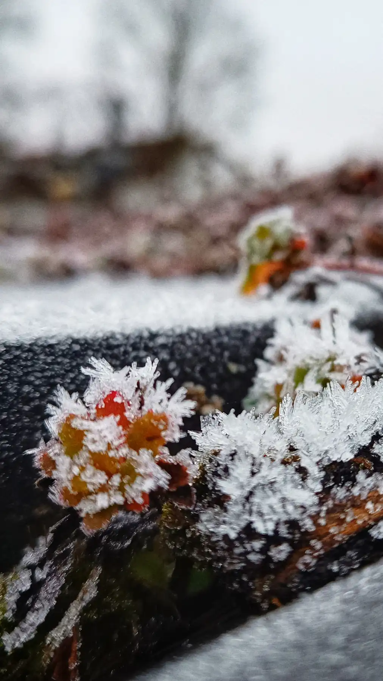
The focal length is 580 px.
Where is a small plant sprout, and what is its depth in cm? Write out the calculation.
Pixel: (114, 442)
Opposite edges: (72, 506), (157, 360)
Span in the image = √((157 - 72)² + (506 - 360)²) = 169 px
True span ≈ 2.9 cm
Depth = focal length · true span / span in the image = 580 · 2.9 / 169 = 10.0 cm
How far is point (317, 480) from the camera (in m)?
0.107
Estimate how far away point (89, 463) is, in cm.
9.8
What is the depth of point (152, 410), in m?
0.102
